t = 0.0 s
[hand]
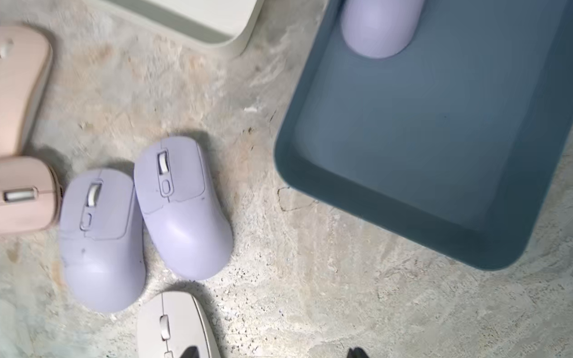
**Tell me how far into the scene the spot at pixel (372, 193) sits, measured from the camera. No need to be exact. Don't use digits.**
twenty-six centimetres

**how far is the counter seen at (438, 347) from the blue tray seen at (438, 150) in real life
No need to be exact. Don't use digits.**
fifteen centimetres

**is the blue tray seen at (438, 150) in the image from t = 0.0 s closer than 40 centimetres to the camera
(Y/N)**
Y

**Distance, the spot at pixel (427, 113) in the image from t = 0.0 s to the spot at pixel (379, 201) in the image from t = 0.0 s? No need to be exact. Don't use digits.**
eight centimetres

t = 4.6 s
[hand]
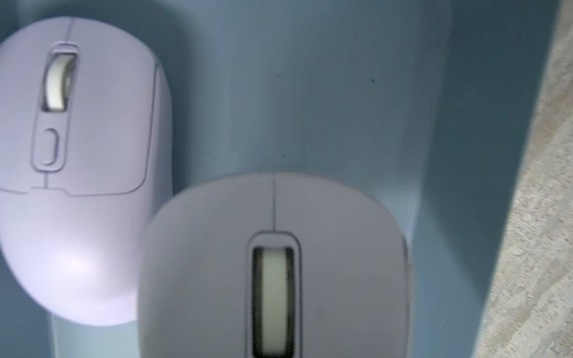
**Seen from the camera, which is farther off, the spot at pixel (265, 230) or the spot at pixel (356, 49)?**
the spot at pixel (356, 49)

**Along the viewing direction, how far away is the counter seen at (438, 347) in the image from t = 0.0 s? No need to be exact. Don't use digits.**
twenty-five centimetres

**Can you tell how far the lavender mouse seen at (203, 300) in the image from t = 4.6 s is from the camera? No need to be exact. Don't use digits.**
six centimetres

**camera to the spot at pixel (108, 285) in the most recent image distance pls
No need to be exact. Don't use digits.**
ten centimetres

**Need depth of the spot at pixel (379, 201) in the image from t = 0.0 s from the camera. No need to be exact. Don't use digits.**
twenty-six centimetres

